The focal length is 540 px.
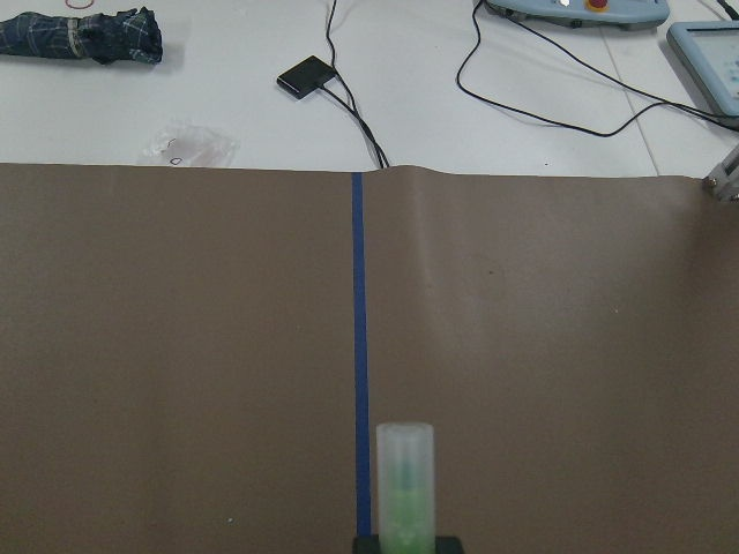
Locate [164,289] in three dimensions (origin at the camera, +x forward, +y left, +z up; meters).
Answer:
(0.455, 0.174, -0.008)

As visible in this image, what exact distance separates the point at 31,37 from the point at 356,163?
0.469 metres

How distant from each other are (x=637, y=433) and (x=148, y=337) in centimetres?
39.5

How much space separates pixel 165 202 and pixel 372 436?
28.8 centimetres

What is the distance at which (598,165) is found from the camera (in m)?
0.708

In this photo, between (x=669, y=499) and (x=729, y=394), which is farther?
(x=729, y=394)

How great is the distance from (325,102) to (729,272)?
0.519 m

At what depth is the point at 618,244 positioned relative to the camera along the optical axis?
51.0 centimetres

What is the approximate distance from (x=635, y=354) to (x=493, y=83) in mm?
479

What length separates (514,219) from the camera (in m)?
0.516

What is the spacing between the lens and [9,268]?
1.493 feet

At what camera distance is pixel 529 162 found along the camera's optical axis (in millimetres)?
703

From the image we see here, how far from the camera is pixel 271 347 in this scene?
17.12 inches

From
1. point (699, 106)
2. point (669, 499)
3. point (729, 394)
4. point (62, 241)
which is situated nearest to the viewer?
point (669, 499)

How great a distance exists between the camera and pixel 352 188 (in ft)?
1.715

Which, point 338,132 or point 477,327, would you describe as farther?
point 338,132

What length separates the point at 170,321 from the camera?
0.441 m

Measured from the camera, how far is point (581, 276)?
1.606ft

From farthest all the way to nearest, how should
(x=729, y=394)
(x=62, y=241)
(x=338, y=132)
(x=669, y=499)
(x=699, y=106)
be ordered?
1. (x=699, y=106)
2. (x=338, y=132)
3. (x=62, y=241)
4. (x=729, y=394)
5. (x=669, y=499)

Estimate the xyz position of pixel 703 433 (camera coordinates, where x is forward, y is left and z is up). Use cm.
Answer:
(42.2, -26.4, -12.2)

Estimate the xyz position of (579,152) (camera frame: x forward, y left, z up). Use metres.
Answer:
(0.718, -0.280, 0.169)

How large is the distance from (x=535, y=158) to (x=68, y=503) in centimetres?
62.9

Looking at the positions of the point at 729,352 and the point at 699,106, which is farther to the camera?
the point at 699,106
